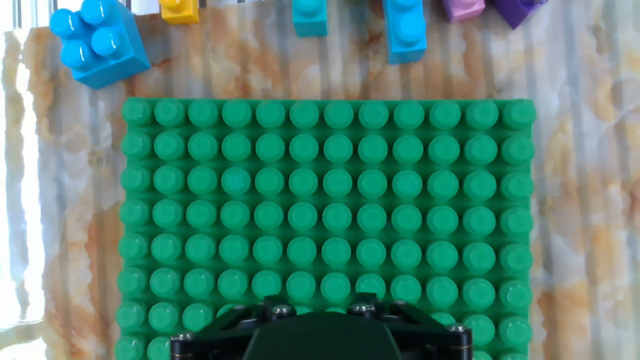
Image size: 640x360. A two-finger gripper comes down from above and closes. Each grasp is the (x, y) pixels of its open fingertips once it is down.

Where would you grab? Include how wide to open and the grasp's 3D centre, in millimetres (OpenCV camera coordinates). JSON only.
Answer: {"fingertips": [[472, 175], [484, 92]], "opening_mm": 76, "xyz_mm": [140, -48, 410]}

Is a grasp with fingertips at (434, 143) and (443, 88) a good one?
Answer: Yes

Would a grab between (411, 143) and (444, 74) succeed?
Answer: No

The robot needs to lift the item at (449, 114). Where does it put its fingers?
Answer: [[427, 151], [463, 83]]

